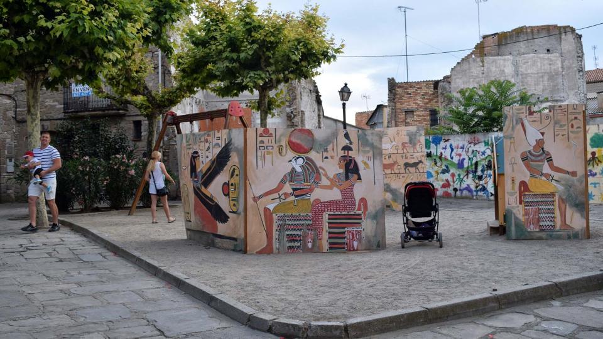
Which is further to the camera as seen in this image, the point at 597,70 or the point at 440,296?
the point at 597,70

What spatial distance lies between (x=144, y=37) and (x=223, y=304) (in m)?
10.6

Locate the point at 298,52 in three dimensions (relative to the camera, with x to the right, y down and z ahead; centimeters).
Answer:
(-11, -382, 1848)

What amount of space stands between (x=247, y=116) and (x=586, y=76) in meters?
51.0

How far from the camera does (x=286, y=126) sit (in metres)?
31.5

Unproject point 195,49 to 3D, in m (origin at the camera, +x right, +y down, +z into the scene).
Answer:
(-3.62, -4.12, 19.39)

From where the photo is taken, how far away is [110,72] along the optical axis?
13438 mm

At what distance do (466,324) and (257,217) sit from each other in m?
4.29

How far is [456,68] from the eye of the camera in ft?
125

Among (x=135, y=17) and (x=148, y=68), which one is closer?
(x=135, y=17)

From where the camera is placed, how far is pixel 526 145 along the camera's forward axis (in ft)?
32.2

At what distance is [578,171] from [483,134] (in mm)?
10097

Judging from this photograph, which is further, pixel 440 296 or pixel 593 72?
pixel 593 72

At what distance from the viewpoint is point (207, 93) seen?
32.2m

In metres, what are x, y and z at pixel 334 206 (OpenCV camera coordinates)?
(0.52, 0.59, 8.88)

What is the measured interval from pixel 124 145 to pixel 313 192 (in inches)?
664

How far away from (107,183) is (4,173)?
1013cm

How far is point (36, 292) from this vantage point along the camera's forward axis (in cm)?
642

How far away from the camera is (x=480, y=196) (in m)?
19.8

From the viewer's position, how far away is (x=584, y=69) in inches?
1396

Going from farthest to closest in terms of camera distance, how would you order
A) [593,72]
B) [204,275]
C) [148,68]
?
[593,72], [148,68], [204,275]

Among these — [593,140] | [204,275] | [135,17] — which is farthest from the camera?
[593,140]

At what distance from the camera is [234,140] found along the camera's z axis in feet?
29.7
